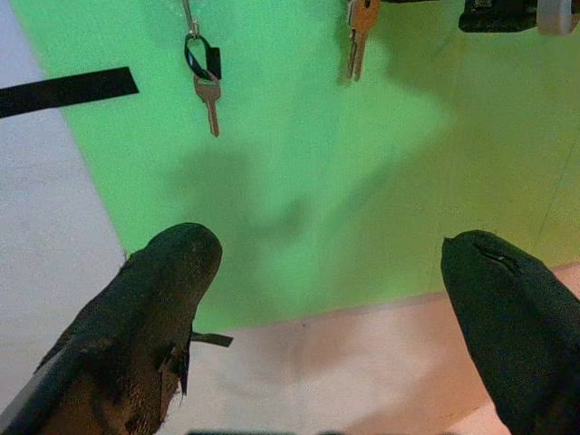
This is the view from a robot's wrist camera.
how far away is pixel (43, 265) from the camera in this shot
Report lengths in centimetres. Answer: Pixel (43, 265) sits about 30.0 cm away.
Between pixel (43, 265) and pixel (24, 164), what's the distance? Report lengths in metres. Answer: About 0.092 m apart.
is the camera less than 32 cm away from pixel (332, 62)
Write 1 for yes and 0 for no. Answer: 1
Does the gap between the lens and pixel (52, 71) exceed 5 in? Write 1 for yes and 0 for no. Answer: 1
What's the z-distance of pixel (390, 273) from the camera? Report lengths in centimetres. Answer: 37.4 cm, roughly.
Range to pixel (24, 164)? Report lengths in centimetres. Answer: Depth: 25.1 cm.
